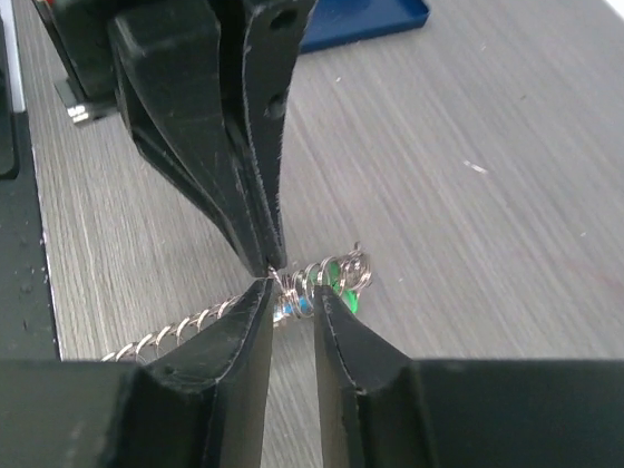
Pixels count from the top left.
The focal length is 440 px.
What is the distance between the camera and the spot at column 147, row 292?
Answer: 312 mm
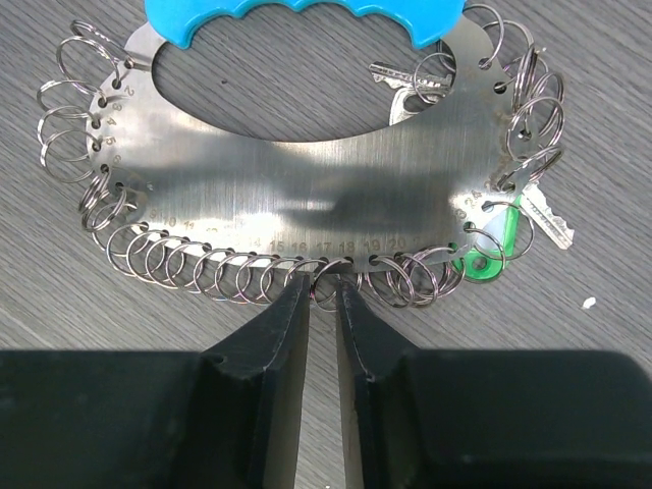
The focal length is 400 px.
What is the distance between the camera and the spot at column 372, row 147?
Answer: 146 mm
